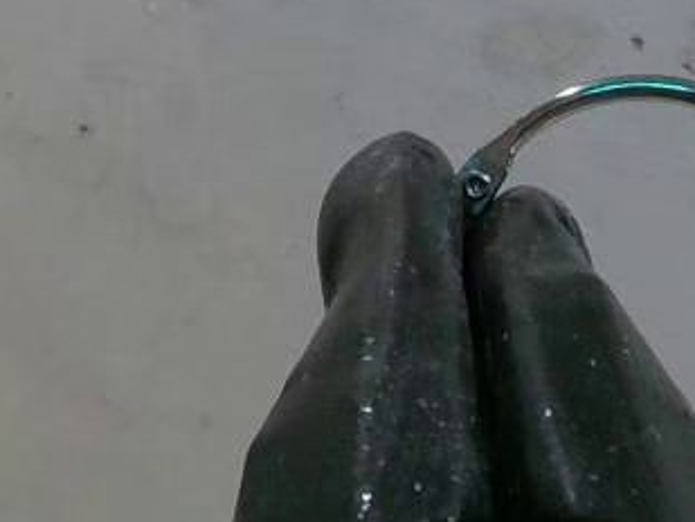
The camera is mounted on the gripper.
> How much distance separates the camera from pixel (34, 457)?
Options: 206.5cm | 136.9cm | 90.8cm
90.8cm
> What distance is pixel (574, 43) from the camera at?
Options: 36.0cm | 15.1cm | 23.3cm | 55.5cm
55.5cm
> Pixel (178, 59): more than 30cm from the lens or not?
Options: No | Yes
Yes
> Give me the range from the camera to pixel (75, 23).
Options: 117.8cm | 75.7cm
75.7cm
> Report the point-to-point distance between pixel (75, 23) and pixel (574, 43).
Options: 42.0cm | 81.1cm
42.0cm
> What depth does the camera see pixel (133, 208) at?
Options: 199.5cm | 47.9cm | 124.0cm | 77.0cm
77.0cm
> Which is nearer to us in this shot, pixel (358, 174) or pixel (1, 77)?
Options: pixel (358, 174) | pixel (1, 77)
pixel (358, 174)
